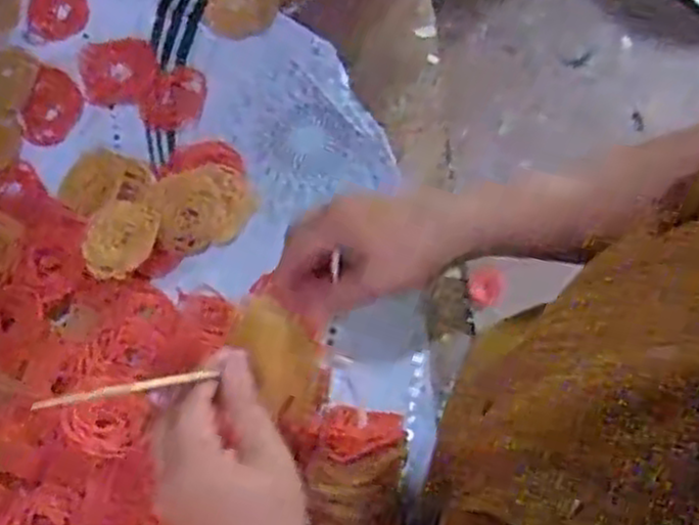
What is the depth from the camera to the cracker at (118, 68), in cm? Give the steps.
Edges: (79, 70), (157, 70)
Real size across the line of sight ~ 7.0 cm
Apparent size = 157 - 79 = 78 px
Focal length ~ 760 px
Distance = focal length * real size / apparent size = 760 * 7.0 / 78 = 68.2 cm
